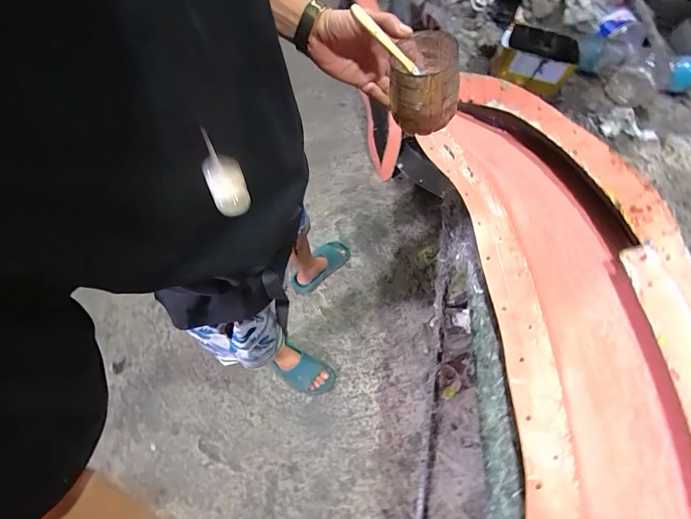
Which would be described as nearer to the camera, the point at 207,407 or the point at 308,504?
the point at 308,504

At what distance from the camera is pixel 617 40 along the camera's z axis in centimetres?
93.1

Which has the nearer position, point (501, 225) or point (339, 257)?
point (501, 225)

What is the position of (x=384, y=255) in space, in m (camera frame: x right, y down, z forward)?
(0.168, -0.018, 1.583)

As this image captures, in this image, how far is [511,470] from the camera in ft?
1.702

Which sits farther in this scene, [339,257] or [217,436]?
[339,257]

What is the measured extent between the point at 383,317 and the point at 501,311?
87.3cm

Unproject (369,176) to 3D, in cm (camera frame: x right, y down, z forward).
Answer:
(11.7, -39.8, 178.6)

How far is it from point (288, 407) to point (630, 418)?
1.019 metres

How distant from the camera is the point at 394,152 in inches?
65.72

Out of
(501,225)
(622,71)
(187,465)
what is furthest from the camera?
(187,465)

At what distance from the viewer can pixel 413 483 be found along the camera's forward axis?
3.894 ft

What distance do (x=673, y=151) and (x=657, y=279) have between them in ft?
1.606

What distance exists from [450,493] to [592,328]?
2.785ft

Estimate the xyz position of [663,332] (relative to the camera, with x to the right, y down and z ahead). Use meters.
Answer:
(0.484, 0.112, 0.545)

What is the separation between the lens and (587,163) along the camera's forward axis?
672 millimetres

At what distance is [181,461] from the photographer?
1238 mm

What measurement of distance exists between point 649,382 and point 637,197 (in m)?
0.301

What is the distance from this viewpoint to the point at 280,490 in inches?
46.56

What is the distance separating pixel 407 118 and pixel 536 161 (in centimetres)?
47.6

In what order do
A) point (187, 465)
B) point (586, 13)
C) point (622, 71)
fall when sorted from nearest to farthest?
point (622, 71), point (586, 13), point (187, 465)

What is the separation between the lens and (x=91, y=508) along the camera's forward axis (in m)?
0.281

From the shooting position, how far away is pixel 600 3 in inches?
39.82
